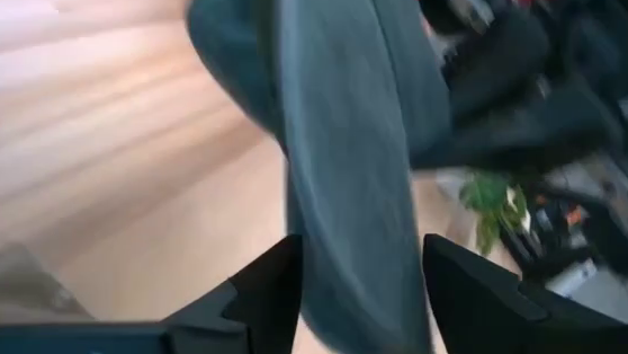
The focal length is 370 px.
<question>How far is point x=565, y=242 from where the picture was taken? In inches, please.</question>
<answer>24 inches.</answer>
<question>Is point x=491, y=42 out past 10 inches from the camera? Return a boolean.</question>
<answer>False</answer>
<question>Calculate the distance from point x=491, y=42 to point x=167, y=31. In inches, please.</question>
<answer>12 inches.</answer>
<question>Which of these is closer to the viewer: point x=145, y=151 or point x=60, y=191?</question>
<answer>Point x=60, y=191.</answer>
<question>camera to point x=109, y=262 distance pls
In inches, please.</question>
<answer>9 inches.</answer>
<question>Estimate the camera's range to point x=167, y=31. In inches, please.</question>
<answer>14 inches.</answer>
